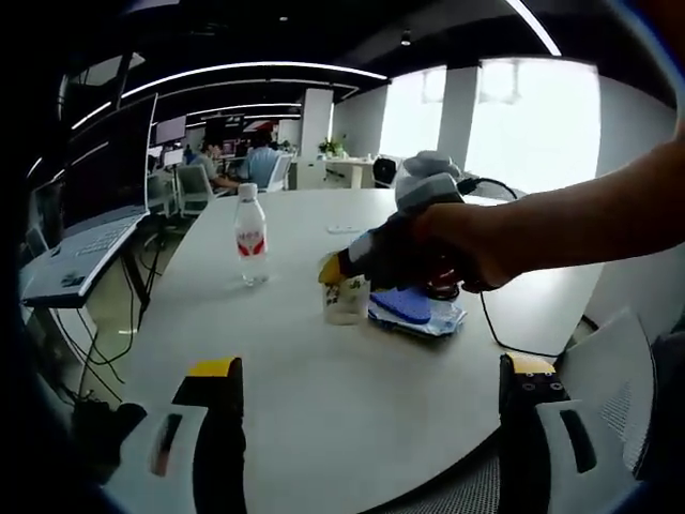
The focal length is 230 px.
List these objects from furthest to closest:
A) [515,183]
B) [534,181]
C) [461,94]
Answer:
1. [461,94]
2. [515,183]
3. [534,181]

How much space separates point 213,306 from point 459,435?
0.395m

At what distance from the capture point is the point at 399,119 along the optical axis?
3.728 metres

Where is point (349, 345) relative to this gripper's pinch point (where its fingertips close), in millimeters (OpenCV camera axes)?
(-16, 59, 166)

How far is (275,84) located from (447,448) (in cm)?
626.7

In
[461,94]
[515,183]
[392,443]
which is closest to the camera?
[392,443]

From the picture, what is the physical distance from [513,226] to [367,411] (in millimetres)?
225

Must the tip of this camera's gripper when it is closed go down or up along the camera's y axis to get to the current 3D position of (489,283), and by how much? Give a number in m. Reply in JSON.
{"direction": "up", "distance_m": 0.033}

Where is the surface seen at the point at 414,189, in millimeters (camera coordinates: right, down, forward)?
(50, -73, 210)

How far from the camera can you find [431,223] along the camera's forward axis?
0.190 meters

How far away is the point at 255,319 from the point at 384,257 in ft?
0.734

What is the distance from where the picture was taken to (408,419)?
20.0 cm

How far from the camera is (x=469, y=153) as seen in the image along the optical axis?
2606 mm

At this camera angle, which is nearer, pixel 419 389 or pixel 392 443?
pixel 392 443

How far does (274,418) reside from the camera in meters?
0.183

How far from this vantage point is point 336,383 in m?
0.235

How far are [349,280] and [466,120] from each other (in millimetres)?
3276

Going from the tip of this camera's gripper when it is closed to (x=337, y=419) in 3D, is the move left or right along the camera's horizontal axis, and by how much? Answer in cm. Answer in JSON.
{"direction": "left", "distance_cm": 2.5}

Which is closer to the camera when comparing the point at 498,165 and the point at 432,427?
the point at 432,427

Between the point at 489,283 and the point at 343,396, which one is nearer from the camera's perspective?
the point at 489,283

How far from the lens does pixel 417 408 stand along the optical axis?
21.2 centimetres

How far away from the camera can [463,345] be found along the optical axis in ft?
0.989

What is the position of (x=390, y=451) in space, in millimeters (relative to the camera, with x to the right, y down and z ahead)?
(26, 185, 166)

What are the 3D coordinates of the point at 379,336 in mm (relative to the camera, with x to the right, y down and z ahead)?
(22, 104, 309)

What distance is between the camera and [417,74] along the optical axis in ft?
9.702

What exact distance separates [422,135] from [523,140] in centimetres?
190.0

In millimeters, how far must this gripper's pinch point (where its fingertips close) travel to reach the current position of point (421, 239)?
120
